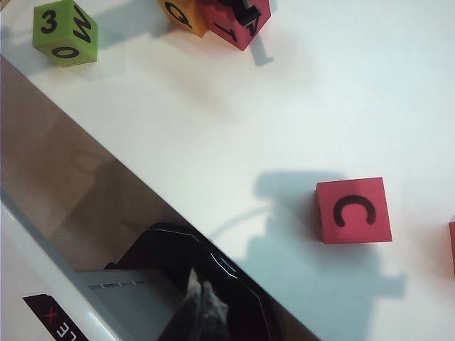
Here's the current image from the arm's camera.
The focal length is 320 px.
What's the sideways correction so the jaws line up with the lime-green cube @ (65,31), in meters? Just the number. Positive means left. +0.181
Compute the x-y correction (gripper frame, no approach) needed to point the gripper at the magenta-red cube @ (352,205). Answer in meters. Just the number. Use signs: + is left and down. -0.104, +0.079
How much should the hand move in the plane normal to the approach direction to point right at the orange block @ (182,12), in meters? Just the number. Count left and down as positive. +0.049, -0.044
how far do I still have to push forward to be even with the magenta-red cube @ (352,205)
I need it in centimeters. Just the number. 14.7
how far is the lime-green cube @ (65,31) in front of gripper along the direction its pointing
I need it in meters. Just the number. 0.319
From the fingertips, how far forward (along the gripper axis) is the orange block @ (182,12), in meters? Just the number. 0.314
